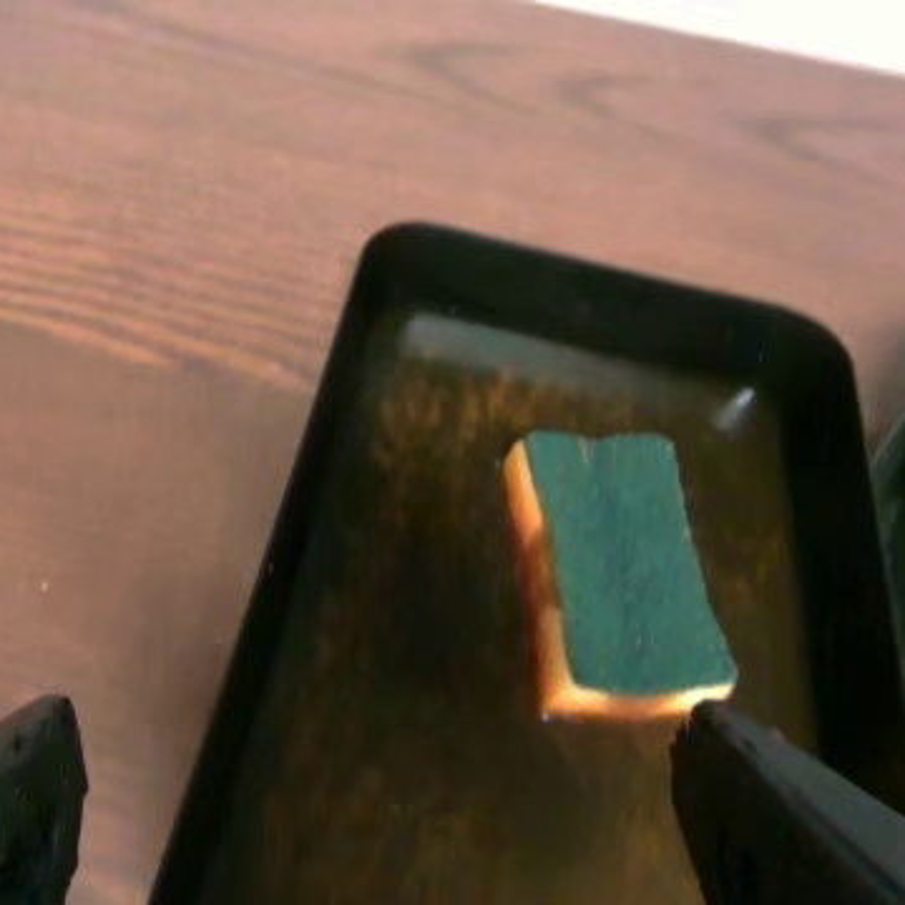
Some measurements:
[request] Which side of the sponge at x=634, y=657 is its far side from the gripper, right or left, as the camera sees it?
(A) right
(B) left
[reply] (A) right
[request] Sideways bump of the sponge at x=634, y=657 with the gripper: trailing edge is right or left, camera view?
(A) right
(B) left
[reply] (B) left
